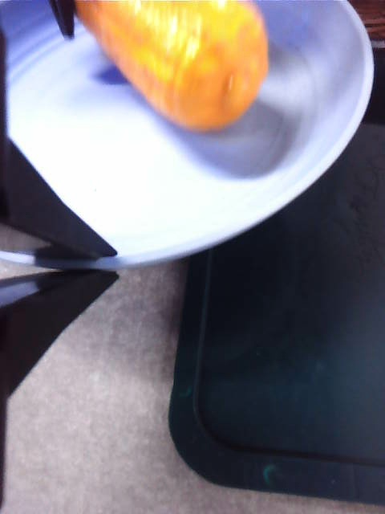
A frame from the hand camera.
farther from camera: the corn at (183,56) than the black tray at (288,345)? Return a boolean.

False

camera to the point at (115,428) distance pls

150 millimetres

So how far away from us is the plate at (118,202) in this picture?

133 millimetres

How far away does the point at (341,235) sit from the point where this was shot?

188 millimetres

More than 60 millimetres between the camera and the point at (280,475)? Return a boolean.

True

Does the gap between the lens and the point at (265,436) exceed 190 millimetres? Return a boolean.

False

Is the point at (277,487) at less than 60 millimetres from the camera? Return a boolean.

False

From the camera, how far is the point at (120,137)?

149 millimetres

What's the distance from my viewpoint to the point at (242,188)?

126 millimetres

